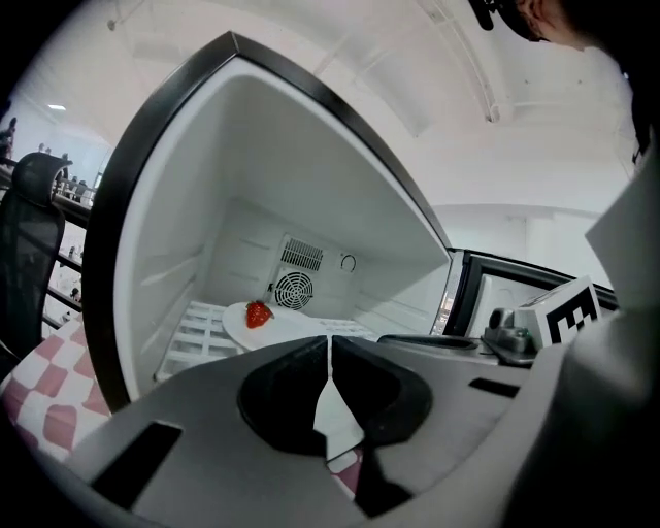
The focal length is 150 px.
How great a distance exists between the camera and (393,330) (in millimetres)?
298

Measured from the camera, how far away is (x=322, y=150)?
0.097 meters

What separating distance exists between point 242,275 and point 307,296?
137mm

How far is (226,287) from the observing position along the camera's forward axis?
0.236 m

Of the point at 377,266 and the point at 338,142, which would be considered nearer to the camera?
the point at 338,142

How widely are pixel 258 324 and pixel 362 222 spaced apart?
0.202 meters

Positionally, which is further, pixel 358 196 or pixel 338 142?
pixel 358 196

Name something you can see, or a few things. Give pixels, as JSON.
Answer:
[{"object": "wire shelf", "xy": [197, 335]}]

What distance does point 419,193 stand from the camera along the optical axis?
0.464 ft

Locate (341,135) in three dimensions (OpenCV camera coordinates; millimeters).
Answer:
(8, -81, 83)

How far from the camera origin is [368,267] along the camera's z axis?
0.397 meters

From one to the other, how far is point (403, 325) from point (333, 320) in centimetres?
15.2

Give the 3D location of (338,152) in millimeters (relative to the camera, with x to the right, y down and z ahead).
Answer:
(6, -78, 96)

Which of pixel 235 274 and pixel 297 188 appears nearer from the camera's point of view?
pixel 297 188

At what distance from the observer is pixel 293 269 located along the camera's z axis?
0.301 m

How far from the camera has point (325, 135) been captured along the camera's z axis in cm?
8.4

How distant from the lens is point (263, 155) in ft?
0.366

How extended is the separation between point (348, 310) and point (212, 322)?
311 millimetres
